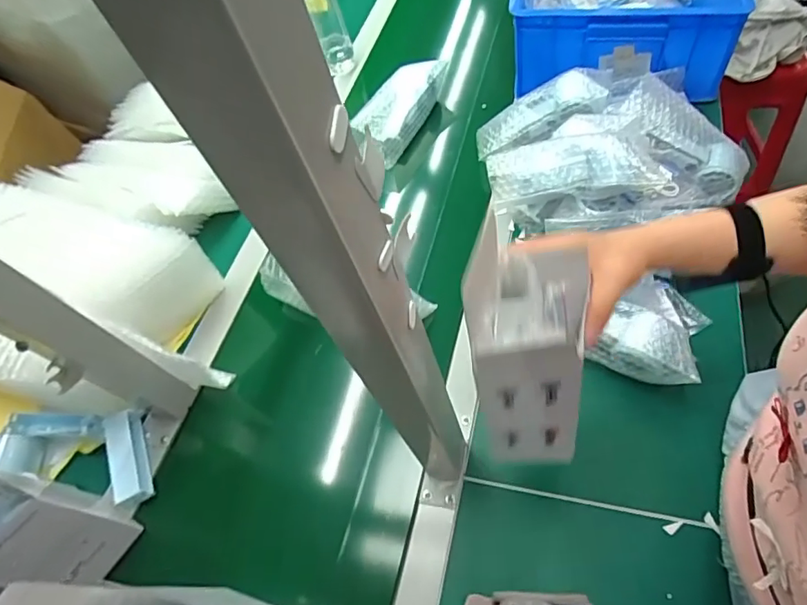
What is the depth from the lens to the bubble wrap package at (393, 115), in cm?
85.5
